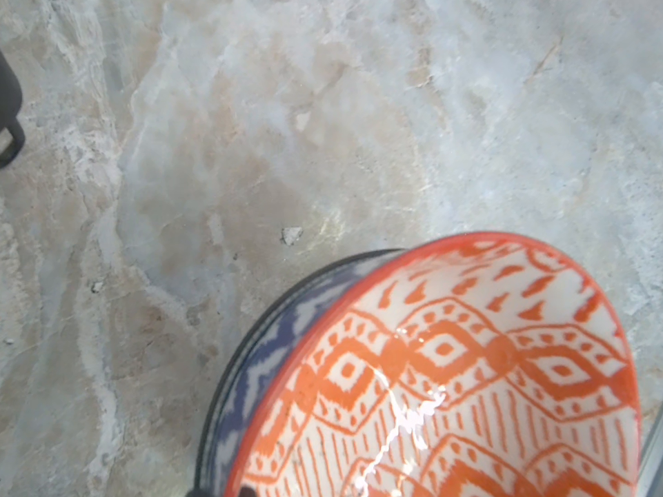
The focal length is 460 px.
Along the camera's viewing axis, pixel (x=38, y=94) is 14.3 cm out.
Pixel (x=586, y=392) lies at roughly 14.7 cm from the camera.
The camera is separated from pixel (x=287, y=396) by 13.8 cm.
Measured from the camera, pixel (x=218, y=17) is 17.4 cm away.
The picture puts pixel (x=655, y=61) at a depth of 26.9 cm.
